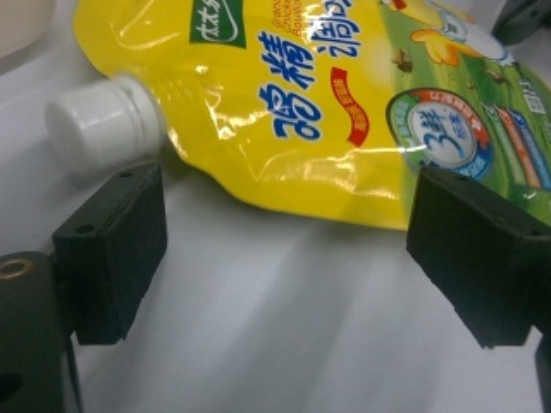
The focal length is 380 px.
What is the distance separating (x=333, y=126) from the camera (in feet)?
0.41

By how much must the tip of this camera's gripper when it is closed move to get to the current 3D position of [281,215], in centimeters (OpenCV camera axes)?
(0.1, 0.8, 0.9)

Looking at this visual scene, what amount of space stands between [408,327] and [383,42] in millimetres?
109

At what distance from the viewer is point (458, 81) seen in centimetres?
15.0

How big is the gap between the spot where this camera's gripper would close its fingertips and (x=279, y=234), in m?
0.01

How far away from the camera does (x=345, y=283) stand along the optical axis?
11.4cm

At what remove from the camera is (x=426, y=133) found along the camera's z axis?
132mm

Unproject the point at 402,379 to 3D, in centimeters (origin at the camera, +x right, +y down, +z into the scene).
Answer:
(3.6, 4.9, 10.6)

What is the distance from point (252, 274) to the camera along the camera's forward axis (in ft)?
0.34

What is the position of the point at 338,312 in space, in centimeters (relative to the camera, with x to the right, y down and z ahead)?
(1.8, 3.1, 10.8)

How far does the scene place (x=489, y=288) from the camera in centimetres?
7.4

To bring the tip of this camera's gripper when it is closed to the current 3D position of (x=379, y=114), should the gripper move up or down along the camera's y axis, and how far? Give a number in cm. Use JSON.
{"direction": "up", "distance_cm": 2.8}

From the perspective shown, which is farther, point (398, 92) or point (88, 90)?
point (398, 92)

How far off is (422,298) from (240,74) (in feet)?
0.30

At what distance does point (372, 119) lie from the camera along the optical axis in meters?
0.13

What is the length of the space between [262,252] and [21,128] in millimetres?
76

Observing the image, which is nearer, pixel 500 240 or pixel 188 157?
pixel 500 240

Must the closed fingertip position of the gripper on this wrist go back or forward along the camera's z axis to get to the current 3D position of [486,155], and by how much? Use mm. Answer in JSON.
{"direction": "forward", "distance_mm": 29}

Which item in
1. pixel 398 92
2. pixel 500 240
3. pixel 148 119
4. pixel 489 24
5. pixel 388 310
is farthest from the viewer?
pixel 489 24

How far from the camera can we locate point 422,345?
0.11 m

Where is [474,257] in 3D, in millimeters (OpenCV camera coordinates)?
(41, 11, 79)

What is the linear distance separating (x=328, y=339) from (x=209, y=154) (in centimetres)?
6.1

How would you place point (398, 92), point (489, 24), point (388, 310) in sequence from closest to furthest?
point (388, 310) < point (398, 92) < point (489, 24)

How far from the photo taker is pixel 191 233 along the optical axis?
104mm

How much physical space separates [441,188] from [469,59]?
3.94 inches

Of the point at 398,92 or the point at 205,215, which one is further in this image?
the point at 398,92

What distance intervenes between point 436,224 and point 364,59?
0.08m
